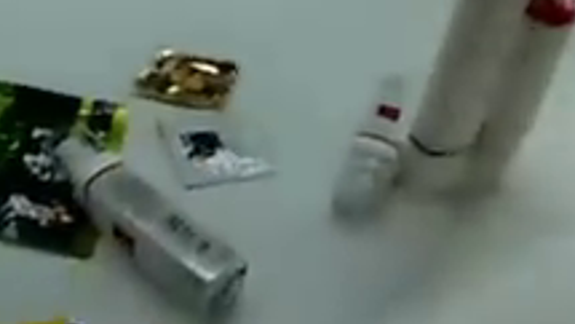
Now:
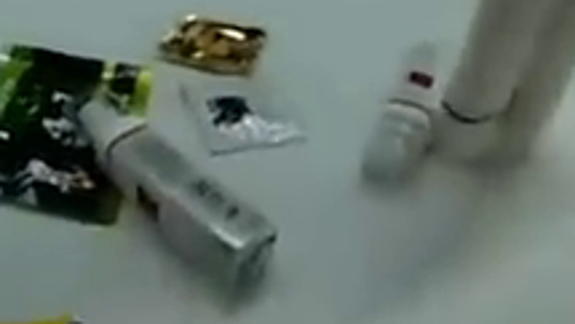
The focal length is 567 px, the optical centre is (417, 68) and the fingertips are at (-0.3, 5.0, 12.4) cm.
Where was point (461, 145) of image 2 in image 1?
[429, 178]
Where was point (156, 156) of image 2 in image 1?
[131, 193]
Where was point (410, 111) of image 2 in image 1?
[378, 144]
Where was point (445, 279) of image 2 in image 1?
[415, 309]
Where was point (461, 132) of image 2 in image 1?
[429, 165]
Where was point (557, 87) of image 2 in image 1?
[525, 119]
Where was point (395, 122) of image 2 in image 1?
[362, 157]
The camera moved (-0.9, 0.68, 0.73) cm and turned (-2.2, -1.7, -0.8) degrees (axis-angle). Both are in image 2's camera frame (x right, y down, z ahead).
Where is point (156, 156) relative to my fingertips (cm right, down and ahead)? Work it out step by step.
Same point in image 1: (131, 193)
Lens distortion: too large to triangulate
Depth ≈ 22.8 cm
Right of the camera ≈ -11.4 cm
Down from the camera ≈ 3.8 cm
From the fingertips = (right, down, depth) - fingertips = (-11.4, 3.8, 22.8) - (-0.3, 5.0, 12.4) = (-11.1, -1.2, 10.4) cm
Between the fingers? no
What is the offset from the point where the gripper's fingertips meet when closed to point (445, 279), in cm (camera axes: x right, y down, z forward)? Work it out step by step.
Same point in image 1: (415, 309)
Lens distortion: too large to triangulate
Depth ≈ 25.9 cm
Right of the camera ≈ 1.3 cm
Down from the camera ≈ 10.1 cm
From the fingertips = (right, down, depth) - fingertips = (1.3, 10.1, 25.9) - (-0.3, 5.0, 12.4) = (1.6, 5.1, 13.5) cm
Between the fingers? no
